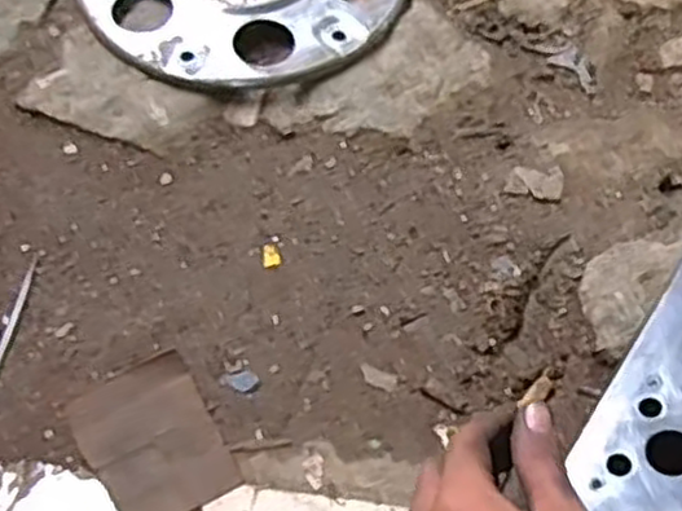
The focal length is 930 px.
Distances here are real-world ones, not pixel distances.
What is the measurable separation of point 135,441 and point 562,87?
41.9 centimetres

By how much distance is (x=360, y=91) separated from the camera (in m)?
0.70

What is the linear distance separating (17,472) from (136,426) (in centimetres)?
7.5

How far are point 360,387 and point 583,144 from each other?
0.846 feet

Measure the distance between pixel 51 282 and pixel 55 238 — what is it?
34 mm

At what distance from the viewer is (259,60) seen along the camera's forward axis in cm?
70.6

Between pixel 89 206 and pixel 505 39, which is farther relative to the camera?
pixel 505 39

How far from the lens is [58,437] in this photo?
1.906ft

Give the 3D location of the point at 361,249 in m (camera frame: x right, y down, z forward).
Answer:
(0.015, -0.005, 0.651)

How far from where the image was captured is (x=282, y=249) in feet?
2.13

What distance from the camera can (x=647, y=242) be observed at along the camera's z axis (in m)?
0.63

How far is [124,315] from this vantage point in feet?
2.04

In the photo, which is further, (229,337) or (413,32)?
(413,32)

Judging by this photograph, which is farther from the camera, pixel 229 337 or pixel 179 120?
pixel 179 120

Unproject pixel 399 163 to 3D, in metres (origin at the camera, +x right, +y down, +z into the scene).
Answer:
(0.043, -0.068, 0.687)

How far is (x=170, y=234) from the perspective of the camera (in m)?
0.65

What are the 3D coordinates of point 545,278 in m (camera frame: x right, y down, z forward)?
(0.142, 0.016, 0.641)

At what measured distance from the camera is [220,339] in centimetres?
61.3

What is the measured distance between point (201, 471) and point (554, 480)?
25.0 cm

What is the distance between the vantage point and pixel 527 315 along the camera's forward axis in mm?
631

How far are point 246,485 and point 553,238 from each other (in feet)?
0.89
